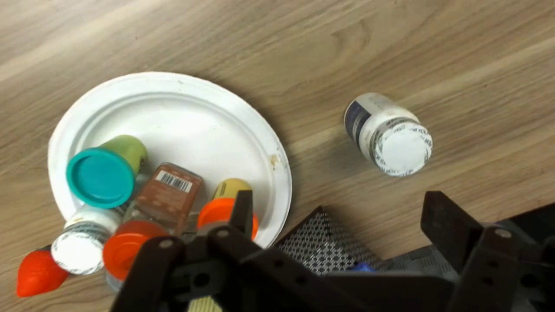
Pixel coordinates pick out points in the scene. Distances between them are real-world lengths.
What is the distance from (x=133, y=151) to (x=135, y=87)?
0.055m

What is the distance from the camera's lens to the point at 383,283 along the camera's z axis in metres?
0.092

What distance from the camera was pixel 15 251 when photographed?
340 mm

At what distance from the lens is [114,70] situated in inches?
10.67

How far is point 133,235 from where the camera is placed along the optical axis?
211 millimetres

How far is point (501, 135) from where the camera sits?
0.304 m

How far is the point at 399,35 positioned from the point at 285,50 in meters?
0.096

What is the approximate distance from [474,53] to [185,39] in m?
0.245

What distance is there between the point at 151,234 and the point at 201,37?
0.161m

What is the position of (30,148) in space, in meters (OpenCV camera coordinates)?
(-0.231, -0.008, 0.296)

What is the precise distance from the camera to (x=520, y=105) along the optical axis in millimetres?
292

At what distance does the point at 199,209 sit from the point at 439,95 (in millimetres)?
253

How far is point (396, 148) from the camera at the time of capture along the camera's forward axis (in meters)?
0.215

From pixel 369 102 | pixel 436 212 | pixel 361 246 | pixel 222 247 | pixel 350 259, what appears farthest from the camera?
pixel 361 246

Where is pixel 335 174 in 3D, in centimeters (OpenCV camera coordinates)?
(5.6, 1.7, 31.6)

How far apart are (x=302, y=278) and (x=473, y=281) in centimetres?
4.5

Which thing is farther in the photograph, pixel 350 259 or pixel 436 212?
pixel 350 259

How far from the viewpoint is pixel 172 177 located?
0.928 feet

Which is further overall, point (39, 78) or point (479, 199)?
point (479, 199)

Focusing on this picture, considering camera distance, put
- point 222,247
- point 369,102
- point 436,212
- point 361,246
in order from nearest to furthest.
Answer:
point 222,247 → point 436,212 → point 369,102 → point 361,246

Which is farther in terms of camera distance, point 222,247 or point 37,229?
point 37,229

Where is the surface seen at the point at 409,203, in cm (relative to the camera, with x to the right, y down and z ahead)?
(13.6, 4.8, 33.1)

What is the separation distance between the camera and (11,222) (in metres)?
0.326
